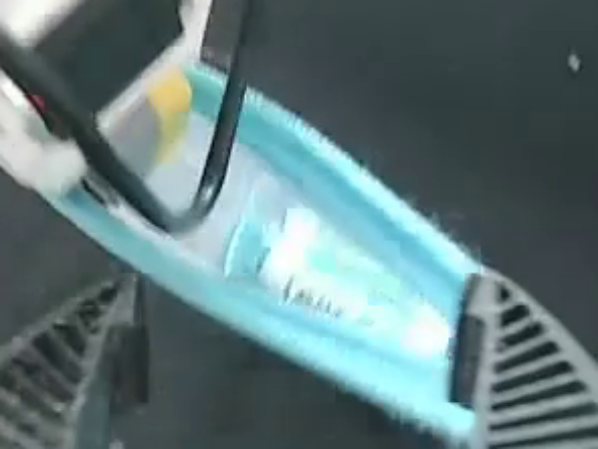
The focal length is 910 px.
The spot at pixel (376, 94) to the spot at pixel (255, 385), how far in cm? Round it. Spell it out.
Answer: sixteen centimetres
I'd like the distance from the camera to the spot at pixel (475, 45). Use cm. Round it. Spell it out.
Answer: forty-seven centimetres
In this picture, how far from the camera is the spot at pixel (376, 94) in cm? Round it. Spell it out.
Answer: forty-five centimetres
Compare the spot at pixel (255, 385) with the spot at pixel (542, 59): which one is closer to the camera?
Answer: the spot at pixel (255, 385)
